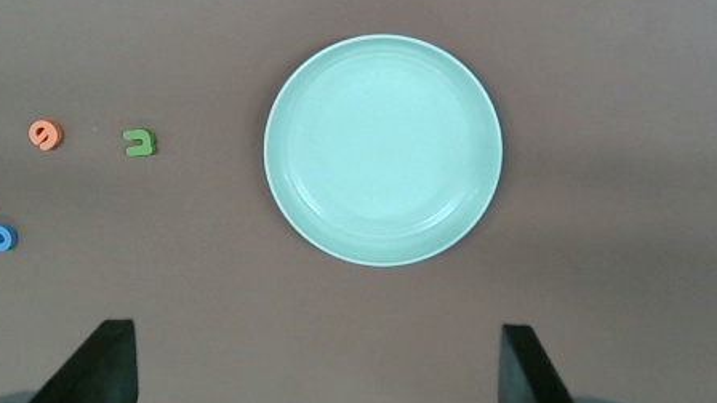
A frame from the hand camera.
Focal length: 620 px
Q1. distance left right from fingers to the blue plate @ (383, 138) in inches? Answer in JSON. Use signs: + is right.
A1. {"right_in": 1.2}

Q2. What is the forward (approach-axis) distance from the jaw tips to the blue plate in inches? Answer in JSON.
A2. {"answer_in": 14.6}

